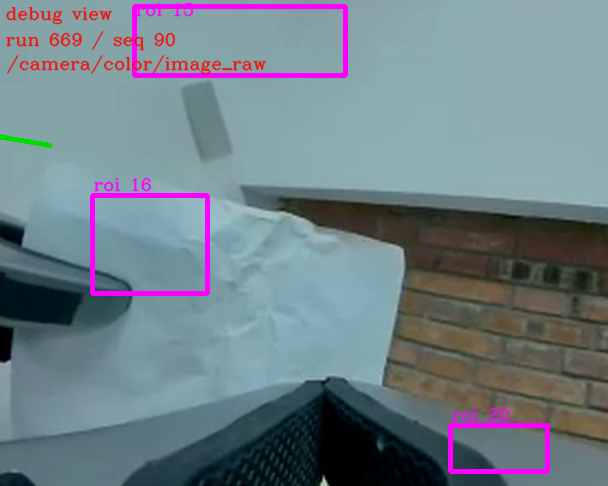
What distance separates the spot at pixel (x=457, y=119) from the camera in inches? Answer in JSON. {"value_in": 26.0}
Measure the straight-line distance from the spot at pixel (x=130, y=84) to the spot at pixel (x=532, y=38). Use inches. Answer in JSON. {"value_in": 40.7}
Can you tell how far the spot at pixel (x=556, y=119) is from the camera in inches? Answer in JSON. {"value_in": 21.5}
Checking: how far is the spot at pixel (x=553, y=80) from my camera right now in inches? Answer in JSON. {"value_in": 22.0}
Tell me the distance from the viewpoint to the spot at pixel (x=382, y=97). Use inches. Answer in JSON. {"value_in": 30.7}
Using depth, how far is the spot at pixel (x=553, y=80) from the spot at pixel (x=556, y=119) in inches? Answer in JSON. {"value_in": 4.2}
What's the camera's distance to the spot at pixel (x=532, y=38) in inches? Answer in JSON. {"value_in": 23.8}
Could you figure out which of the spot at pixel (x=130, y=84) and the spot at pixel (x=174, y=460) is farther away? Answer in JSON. {"value": "spot at pixel (x=130, y=84)"}
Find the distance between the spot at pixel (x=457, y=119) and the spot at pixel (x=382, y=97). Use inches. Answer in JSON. {"value_in": 8.2}
